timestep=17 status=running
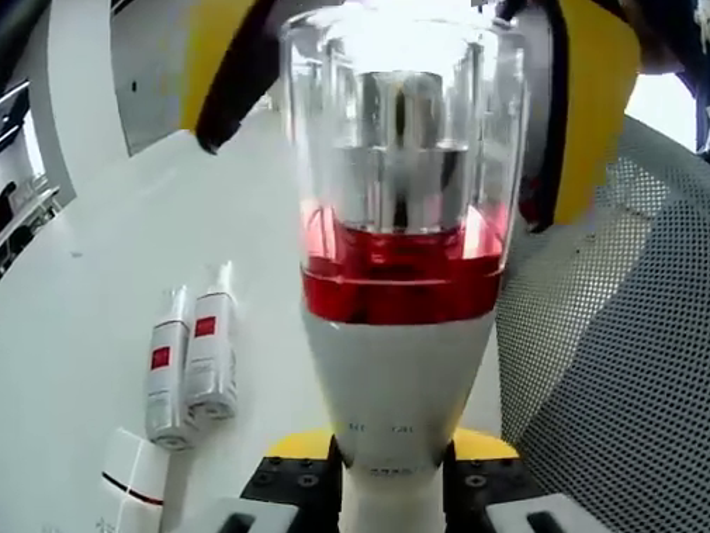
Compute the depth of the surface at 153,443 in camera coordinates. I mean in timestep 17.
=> Roughly 11.6cm from the viewpoint.
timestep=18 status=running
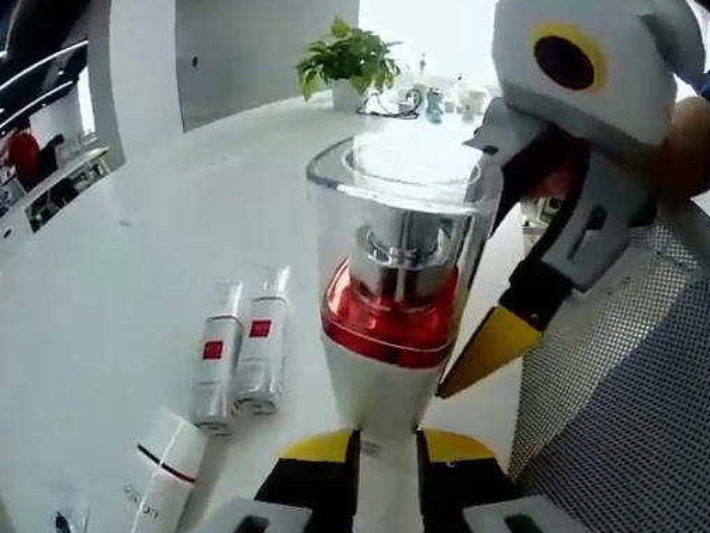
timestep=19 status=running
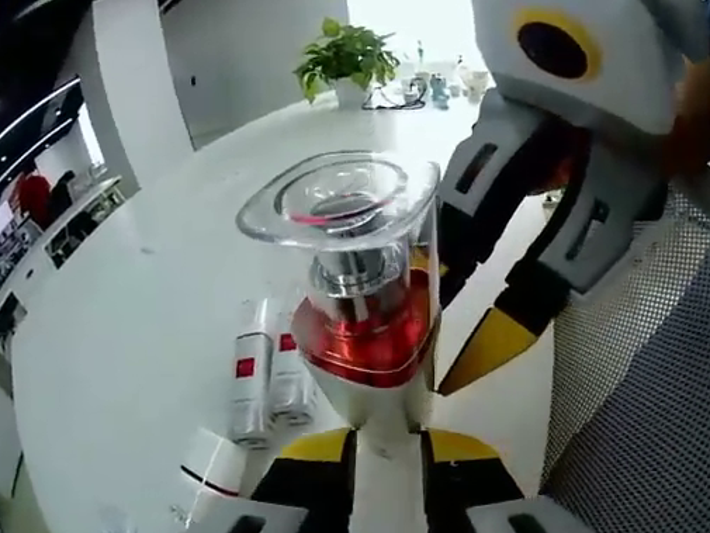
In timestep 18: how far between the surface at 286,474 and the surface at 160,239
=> approx 39.1cm
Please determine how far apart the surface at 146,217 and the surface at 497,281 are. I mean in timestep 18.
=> Roughly 52.5cm in a straight line.
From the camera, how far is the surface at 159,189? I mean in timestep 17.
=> About 46.8cm.
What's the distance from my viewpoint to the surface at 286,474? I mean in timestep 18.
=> 6.8cm from the camera.
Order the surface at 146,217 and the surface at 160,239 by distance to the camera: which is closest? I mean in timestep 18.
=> The surface at 160,239 is closer.
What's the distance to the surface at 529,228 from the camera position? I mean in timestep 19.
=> Looks like 29.7cm.
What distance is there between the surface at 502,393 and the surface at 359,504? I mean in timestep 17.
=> It comes to 11.3cm.
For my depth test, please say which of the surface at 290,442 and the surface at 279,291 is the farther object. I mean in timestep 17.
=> the surface at 279,291
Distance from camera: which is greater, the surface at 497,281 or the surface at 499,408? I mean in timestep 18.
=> The more distant is the surface at 497,281.
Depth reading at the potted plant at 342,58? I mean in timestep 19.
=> About 85.5cm.
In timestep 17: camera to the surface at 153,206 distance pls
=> Somewhere near 40.9cm.
